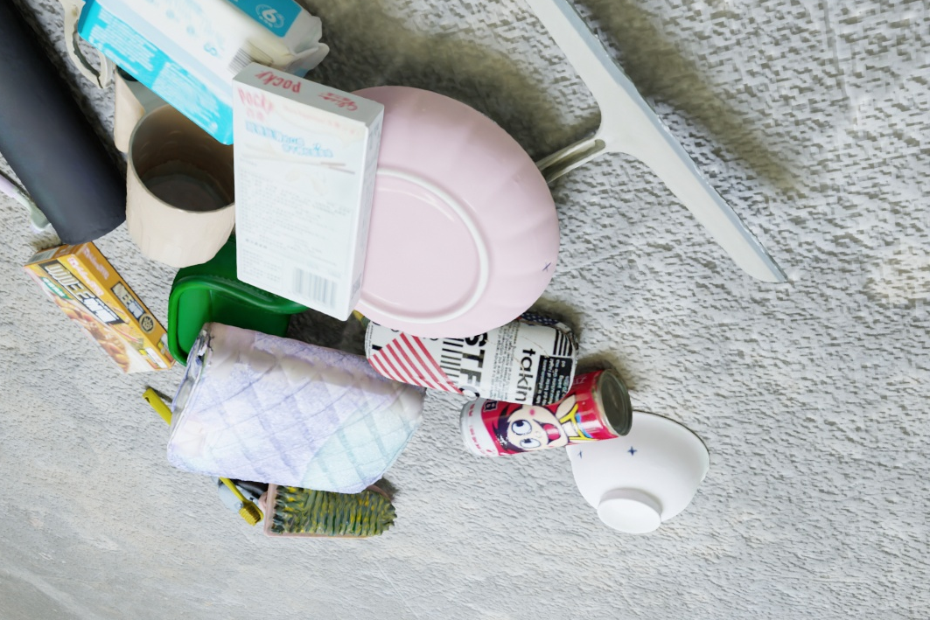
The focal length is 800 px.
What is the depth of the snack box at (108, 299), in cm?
77.7
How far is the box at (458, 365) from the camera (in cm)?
63.2
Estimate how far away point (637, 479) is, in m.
0.642
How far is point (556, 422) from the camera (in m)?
0.630
